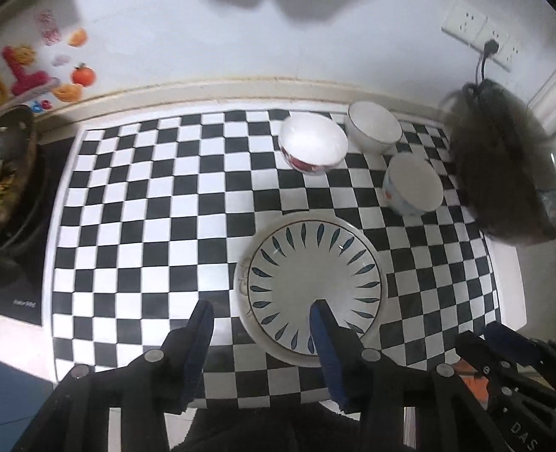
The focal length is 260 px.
How much distance lies between the spot at (326, 122) and the spot at (193, 280), point to point?
(A) 790mm
(B) 362mm
-> (B)
What's the camera's distance to the spot at (321, 113)?
(A) 549mm
(B) 192mm
(C) 324mm
-> (A)
Which of these two is further from the camera: the spot at (193, 280), the spot at (326, 122)?
(A) the spot at (193, 280)
(B) the spot at (326, 122)
-> (B)
Along the viewing direction, how far away is the spot at (272, 377)?
(A) 216mm
(B) 340mm
-> (B)
How far is the spot at (428, 292) from me, looking through this camera?
(A) 421mm
(B) 793mm
-> (A)
Can you tell if the spot at (224, 344) is more than 500mm away from the camera?
(A) Yes
(B) No
-> (B)
Q: distance between the spot at (321, 113) and the spot at (428, 292)?
(A) 636mm
(B) 442mm
-> (B)
Guess how far the spot at (416, 236) is from the lens.
(A) 61mm
(B) 234mm
(C) 119mm
(D) 460mm
-> (D)
